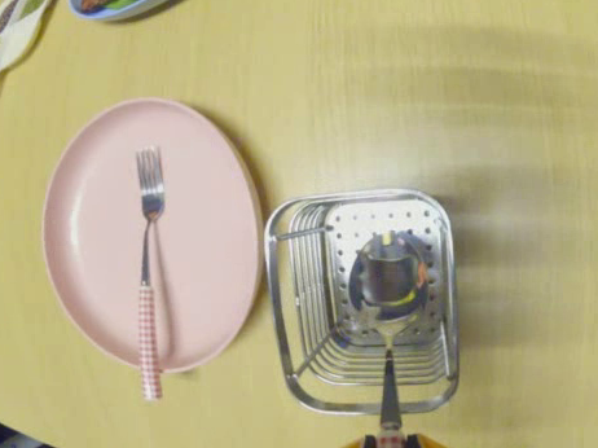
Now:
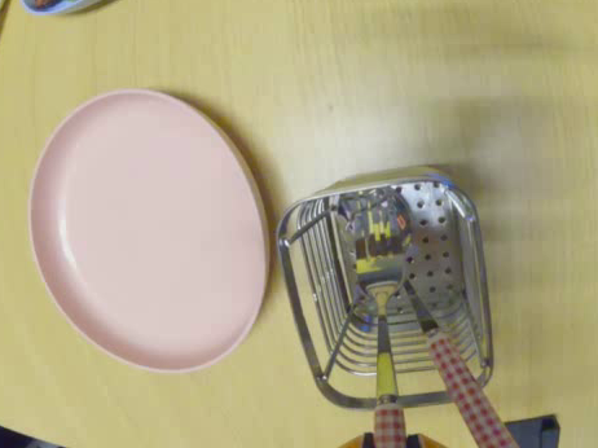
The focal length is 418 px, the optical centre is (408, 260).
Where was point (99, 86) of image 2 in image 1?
[127, 93]
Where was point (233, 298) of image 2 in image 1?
[223, 304]
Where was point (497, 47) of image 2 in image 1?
[496, 86]
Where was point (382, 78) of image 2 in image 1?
[386, 110]
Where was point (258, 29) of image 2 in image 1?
[278, 56]
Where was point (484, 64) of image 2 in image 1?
[482, 101]
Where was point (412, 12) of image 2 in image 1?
[420, 50]
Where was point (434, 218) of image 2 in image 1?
[421, 244]
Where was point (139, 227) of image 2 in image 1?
[145, 229]
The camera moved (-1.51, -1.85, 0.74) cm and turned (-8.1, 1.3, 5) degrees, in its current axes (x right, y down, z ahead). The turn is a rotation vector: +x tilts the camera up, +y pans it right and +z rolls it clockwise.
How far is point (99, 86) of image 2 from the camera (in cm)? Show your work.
In image 1: (127, 93)
Lens distortion: too large to triangulate
Depth by eye ≈ 21.7 cm
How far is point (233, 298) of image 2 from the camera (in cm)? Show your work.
In image 1: (223, 304)
Lens distortion: too large to triangulate
Depth by eye ≈ 25.7 cm
